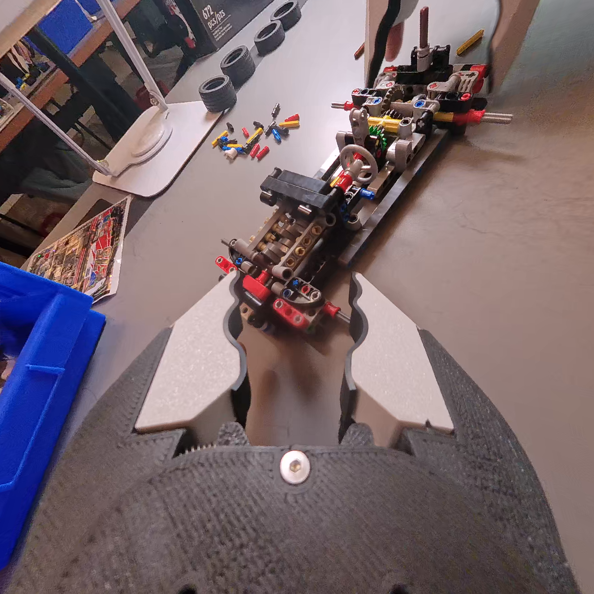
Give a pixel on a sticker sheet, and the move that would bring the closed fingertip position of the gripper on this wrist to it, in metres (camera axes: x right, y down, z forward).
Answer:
(80, 254), offset (-0.281, -0.041, 0.171)

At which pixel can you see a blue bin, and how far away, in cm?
(38,369), 18.2 cm

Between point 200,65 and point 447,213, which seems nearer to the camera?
point 447,213

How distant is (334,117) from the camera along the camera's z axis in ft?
0.78

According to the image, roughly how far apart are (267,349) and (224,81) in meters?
0.34

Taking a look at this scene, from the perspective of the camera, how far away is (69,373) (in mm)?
210

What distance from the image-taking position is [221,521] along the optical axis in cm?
4.3

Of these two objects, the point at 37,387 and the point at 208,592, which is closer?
the point at 208,592

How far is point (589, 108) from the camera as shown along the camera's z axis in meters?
0.15

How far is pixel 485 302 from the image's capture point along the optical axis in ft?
0.43

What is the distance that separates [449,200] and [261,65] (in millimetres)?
343

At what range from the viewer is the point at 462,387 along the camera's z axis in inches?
2.79

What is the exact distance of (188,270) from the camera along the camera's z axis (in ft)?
0.76

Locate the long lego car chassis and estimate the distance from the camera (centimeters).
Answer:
[321, 225], 14.4 centimeters

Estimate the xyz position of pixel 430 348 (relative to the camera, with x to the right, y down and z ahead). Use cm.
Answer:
(4.5, 1.7, 8.4)

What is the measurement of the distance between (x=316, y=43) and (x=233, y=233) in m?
0.28

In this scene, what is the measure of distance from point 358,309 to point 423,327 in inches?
2.25

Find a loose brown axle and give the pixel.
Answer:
(359, 51)

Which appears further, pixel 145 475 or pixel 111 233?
pixel 111 233

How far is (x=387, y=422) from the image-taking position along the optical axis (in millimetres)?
64

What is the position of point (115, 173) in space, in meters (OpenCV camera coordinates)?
(-0.263, -0.179, 0.361)
